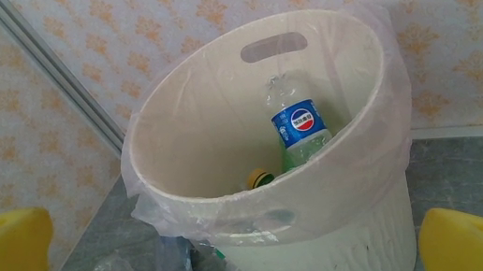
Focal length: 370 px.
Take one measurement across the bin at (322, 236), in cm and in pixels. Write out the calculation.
Actual span: about 26.0 cm
Edges: (122, 170), (407, 160)
Span in pixels = sqrt((407 - 122)^2 + (170 - 160)^2) = 285 px
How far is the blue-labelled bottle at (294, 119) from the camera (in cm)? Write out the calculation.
Actual span: about 5.5 cm
Edges: (274, 125), (318, 114)
Span in pixels = sqrt((318 - 274)^2 + (125 - 114)^2) = 45 px
Depth = focal length * actual span / span in pixels = 370 * 5.5 / 45 = 45.2 cm
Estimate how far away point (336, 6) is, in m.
0.521
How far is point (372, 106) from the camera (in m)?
0.265
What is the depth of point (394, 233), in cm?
36.3
